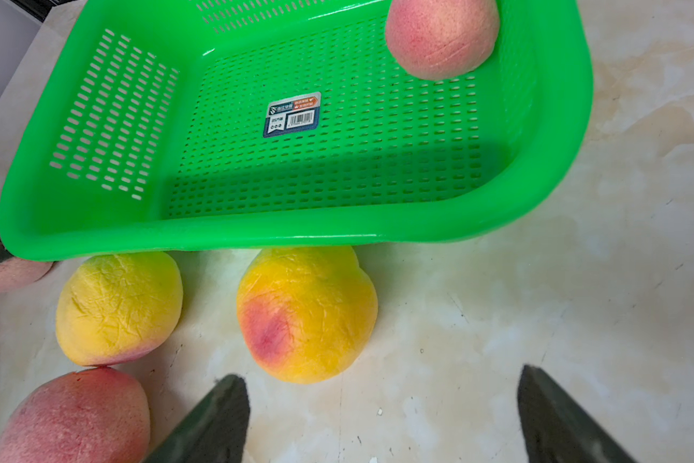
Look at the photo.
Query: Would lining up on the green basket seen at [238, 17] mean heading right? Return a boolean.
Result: False
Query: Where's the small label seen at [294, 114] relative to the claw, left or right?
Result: Left
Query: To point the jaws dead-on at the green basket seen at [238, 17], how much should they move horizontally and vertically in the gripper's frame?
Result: 14.7 cm left, 6.9 cm up
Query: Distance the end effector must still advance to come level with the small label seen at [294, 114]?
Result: 25.1 cm
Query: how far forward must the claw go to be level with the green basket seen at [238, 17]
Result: 32.9 cm
